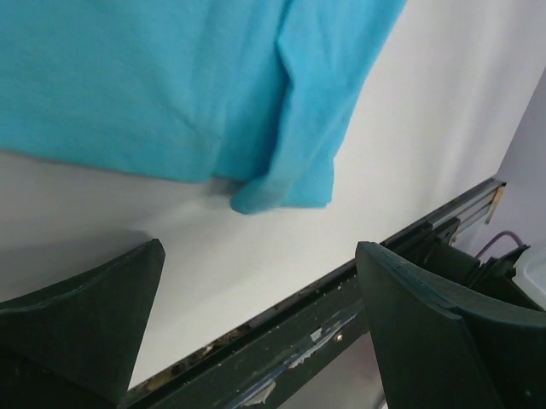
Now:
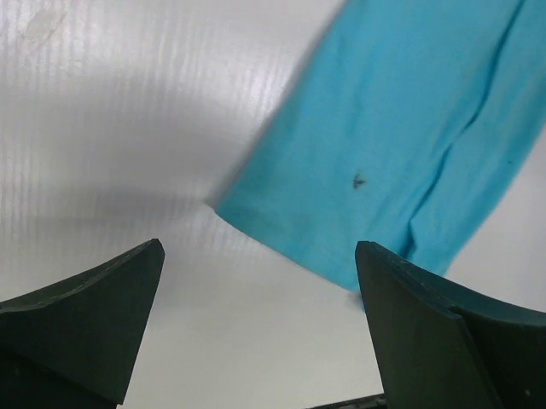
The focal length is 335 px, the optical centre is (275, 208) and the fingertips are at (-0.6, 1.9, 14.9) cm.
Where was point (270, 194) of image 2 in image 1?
out of view
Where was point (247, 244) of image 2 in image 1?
out of view
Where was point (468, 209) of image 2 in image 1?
[368, 9]
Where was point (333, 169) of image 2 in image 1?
out of view
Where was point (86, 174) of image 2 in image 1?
out of view
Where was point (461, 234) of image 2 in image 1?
[362, 56]
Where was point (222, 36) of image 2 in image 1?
out of view
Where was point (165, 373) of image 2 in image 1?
out of view
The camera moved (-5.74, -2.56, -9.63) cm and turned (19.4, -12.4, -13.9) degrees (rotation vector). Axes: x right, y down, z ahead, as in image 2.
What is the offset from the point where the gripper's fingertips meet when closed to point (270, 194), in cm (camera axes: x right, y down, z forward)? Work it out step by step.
Match in image 1: out of view, so can't triangulate
Depth by eye ~ 19.6 cm
Right of the camera = (x - centre x) * depth / focal length = (270 - 275) * 19.6 / 335 = -0.3 cm
Down from the camera = (y - centre y) * depth / focal length = (194 - 208) * 19.6 / 335 = -0.8 cm
From the fingertips = (right, down, depth) - fingertips = (-0.3, -0.8, 19.6) - (-0.6, 1.9, 14.9) = (0.3, -2.7, 4.7) cm
Between the fingers? no
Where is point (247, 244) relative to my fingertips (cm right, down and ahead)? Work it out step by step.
Match in image 1: out of view, so can't triangulate
Depth by eye ~ 20.2 cm
Right of the camera = (x - centre x) * depth / focal length = (247 - 275) * 20.2 / 335 = -1.7 cm
Down from the camera = (y - centre y) * depth / focal length = (244 - 208) * 20.2 / 335 = 2.2 cm
From the fingertips = (right, down, depth) - fingertips = (-1.7, 2.2, 20.2) - (-0.6, 1.9, 14.9) = (-1.1, 0.3, 5.3) cm
Between the fingers? no
